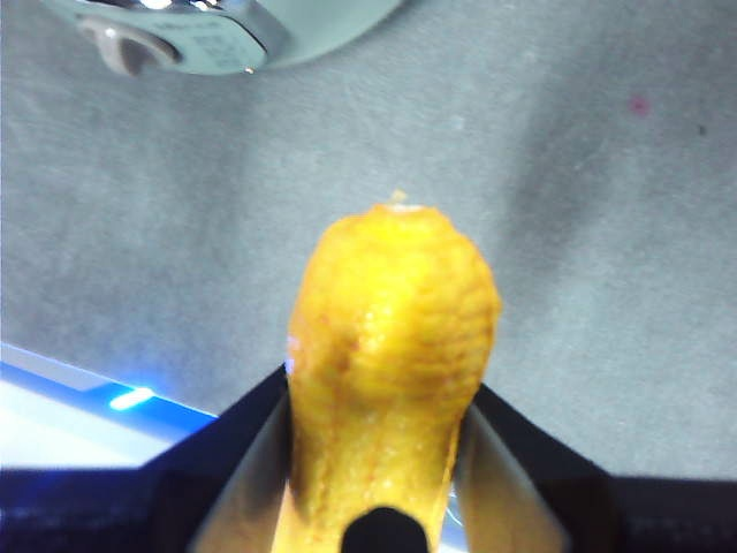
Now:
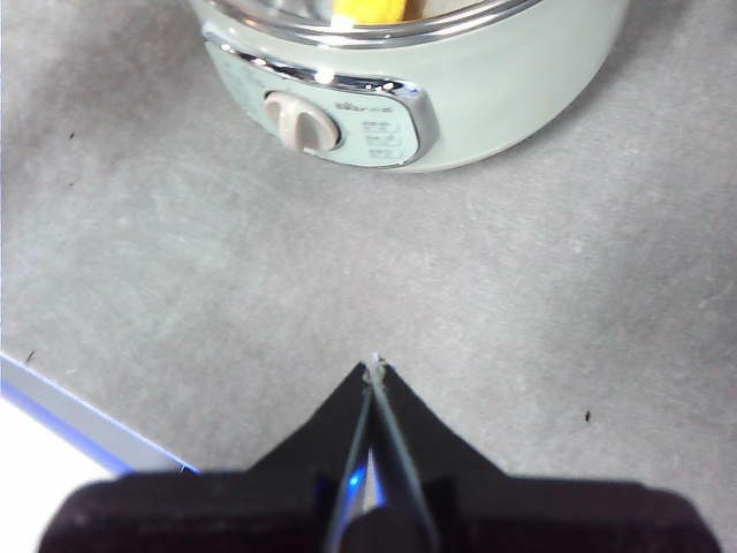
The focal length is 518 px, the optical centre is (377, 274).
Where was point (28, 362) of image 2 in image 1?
out of view
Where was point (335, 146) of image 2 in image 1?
[176, 61]
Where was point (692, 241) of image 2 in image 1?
[567, 102]
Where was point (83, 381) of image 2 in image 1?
[1, 327]
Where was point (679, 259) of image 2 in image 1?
[555, 124]
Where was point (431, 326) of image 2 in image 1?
[326, 225]
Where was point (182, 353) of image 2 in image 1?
[89, 285]
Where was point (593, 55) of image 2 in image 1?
out of view
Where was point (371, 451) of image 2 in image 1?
on the gripper
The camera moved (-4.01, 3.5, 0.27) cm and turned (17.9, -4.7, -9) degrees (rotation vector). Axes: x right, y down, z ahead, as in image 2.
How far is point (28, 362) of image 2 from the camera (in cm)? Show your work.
Same point in image 1: out of view, so can't triangulate
Depth ≈ 34.6 cm
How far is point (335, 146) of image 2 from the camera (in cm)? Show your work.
Same point in image 1: (176, 61)
Lens distortion: small
Without the rotation = (176, 61) rotated by (-17.9, 4.7, 9) degrees = (257, 214)
Parallax in x = 257 − 335 = -78 px
Pixels from centre = 257 − 377 = -120 px
Depth = (focal length × move right − pixels from centre × move ahead) / parallax = (518 × (-4.01) − (-120) × 0.27) / (-78) = (-2077.18 − (-32.4)) / (-78) = -2044.78 / (-78) = 26.2 cm
